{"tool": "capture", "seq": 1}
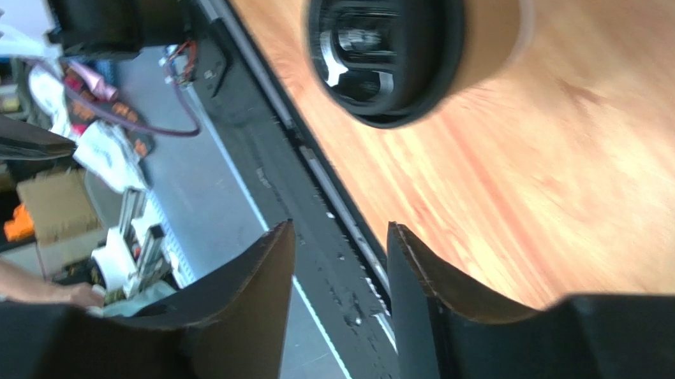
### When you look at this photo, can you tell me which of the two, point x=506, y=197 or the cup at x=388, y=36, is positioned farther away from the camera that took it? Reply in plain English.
Point x=506, y=197 is further away.

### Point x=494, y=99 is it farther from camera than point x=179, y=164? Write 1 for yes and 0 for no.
0

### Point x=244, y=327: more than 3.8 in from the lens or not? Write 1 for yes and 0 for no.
0

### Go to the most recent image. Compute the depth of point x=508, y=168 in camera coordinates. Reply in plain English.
Point x=508, y=168 sits about 10.1 in away.

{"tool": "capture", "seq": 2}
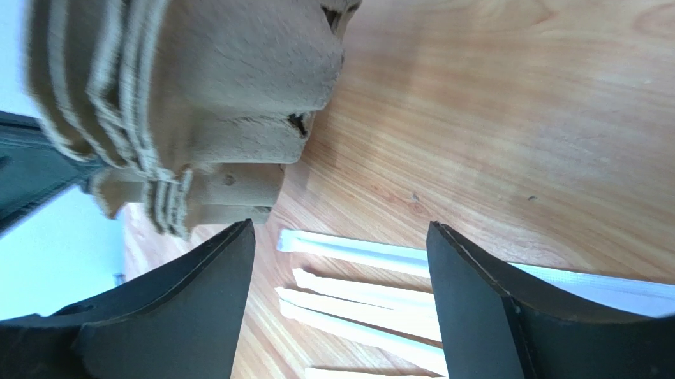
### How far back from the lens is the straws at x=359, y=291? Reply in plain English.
9.1 in.

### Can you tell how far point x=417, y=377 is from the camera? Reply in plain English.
It's roughly 8.1 in from the lens.

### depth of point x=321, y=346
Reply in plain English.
Its depth is about 10.8 in.

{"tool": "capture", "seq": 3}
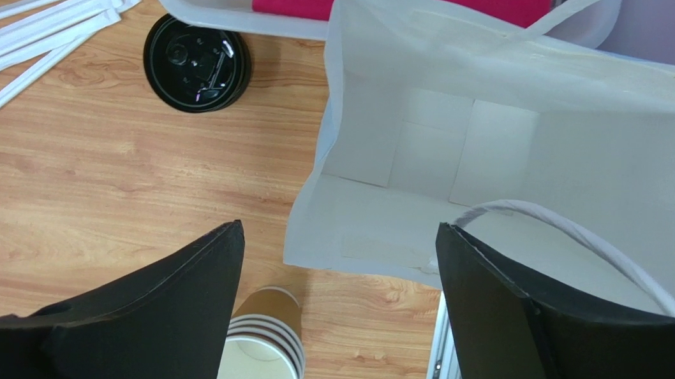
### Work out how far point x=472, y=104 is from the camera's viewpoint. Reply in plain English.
It's about 16.3 in away.

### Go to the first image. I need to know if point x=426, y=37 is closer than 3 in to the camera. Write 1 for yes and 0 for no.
0

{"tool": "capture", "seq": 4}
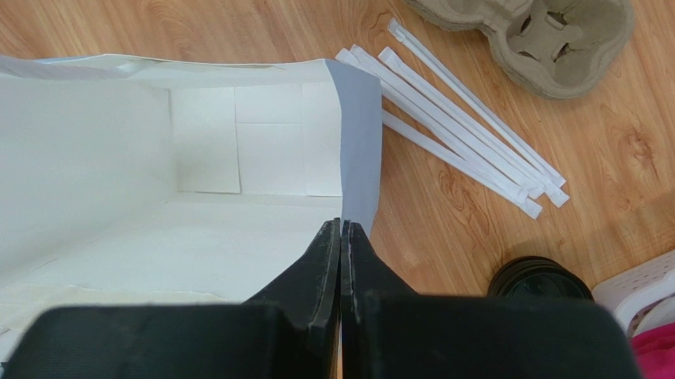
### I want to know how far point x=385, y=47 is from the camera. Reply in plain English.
The camera is 15.8 in from point x=385, y=47.

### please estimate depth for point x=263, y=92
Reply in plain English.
About 14.2 in.

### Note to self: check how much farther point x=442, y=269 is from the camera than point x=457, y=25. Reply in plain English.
Just about 3.1 in.

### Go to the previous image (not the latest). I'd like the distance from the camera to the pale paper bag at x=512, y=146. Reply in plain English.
16.6 in.

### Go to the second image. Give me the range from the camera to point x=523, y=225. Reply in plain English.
The camera is 6.1 in from point x=523, y=225.

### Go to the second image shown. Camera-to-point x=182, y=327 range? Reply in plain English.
Roughly 3.4 in.

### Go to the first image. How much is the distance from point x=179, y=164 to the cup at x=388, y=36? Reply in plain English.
Just about 22.8 in.

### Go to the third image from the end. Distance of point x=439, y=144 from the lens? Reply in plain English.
Point x=439, y=144 sits about 7.2 in away.

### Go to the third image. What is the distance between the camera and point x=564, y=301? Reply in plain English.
Roughly 3.0 in from the viewpoint.

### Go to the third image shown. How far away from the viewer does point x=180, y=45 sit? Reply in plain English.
Point x=180, y=45 sits about 14.7 in away.

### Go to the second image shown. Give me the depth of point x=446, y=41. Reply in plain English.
6.8 in from the camera.

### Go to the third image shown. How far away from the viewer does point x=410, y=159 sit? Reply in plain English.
It's roughly 16.8 in from the lens.

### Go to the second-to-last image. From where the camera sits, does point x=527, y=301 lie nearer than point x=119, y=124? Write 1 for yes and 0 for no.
1

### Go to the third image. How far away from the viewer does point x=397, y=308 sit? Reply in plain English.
Approximately 18.1 in.

